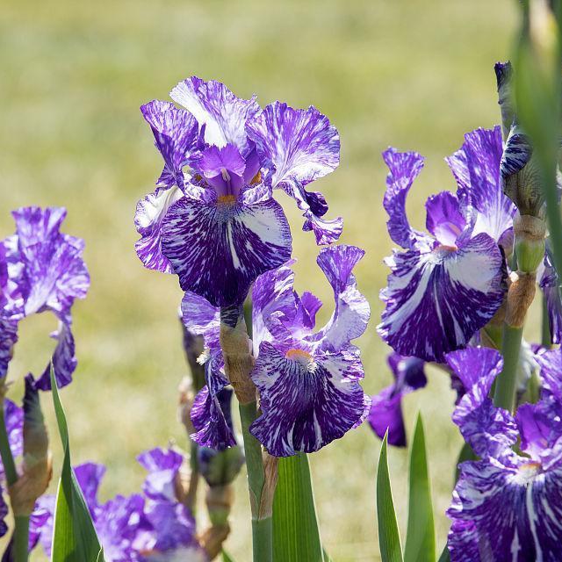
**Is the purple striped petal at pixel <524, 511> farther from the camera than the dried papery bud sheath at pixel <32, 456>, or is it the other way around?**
The dried papery bud sheath is more distant.

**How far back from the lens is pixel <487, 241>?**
Somewhere near 0.78 meters.

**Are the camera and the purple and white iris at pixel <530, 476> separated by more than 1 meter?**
no

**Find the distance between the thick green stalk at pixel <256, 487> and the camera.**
I'd say 0.75 meters.

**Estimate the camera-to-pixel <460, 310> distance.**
0.77 meters.

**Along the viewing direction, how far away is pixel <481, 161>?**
Maybe 0.81 meters.

